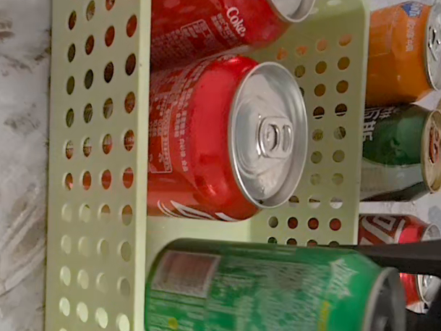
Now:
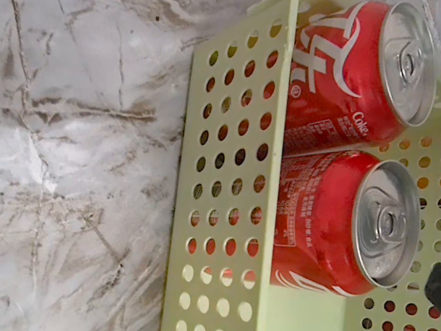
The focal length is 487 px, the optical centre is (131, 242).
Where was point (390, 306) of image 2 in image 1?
[292, 223]
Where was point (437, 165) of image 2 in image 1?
[333, 69]
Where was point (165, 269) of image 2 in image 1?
[44, 211]
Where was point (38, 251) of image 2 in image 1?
out of view
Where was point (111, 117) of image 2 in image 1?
out of view
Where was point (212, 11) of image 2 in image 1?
out of view
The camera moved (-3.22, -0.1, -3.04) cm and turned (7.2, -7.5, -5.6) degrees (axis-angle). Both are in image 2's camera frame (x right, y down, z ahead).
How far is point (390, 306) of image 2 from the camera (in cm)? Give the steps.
Same point in image 1: (292, 223)
Lens distortion: small, but non-square pixels can throw off triangulation
Depth by eye ≈ 37.2 cm
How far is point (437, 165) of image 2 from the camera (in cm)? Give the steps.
Same point in image 1: (333, 69)
Lens distortion: small, but non-square pixels can throw off triangulation
Depth by eye ≈ 35.1 cm
